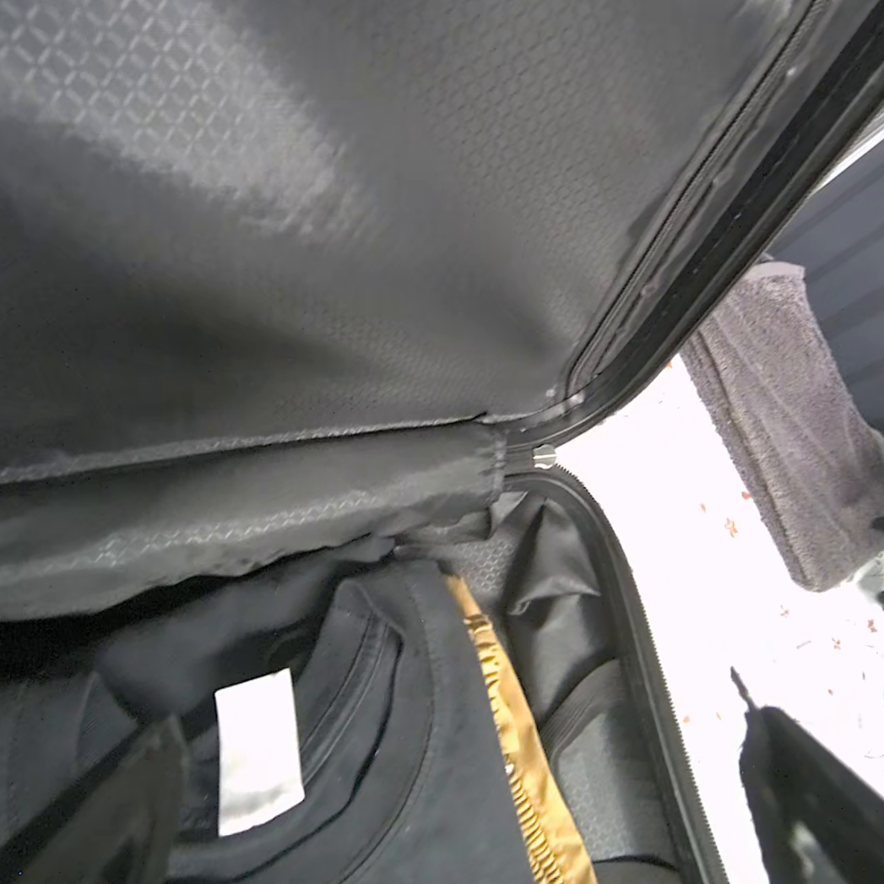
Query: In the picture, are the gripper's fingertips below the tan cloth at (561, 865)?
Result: no
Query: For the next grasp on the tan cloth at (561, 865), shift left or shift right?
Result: right
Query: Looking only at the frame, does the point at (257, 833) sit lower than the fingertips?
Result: yes
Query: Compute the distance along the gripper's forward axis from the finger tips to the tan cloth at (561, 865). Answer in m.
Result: 0.098 m
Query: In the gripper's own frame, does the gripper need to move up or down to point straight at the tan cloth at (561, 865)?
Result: down
